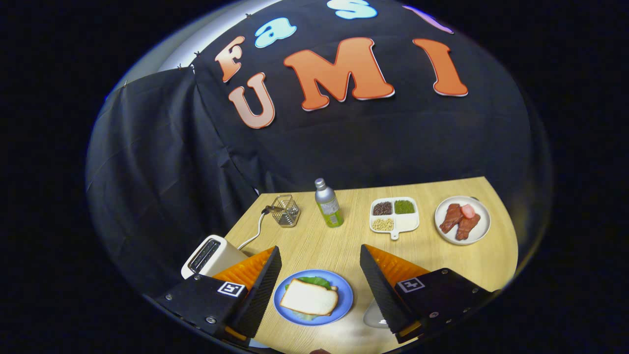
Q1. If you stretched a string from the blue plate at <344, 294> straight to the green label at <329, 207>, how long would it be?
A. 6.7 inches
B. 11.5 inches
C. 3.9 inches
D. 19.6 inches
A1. B.

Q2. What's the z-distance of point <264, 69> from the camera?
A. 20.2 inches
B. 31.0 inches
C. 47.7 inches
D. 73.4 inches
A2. A.

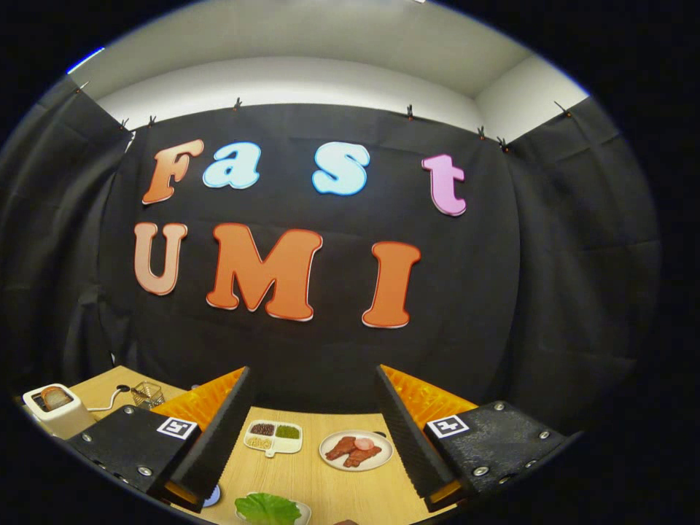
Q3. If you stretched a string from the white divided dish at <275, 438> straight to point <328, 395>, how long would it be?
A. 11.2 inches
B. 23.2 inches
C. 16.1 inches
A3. A.

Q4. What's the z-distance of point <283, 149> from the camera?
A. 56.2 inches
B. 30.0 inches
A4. B.

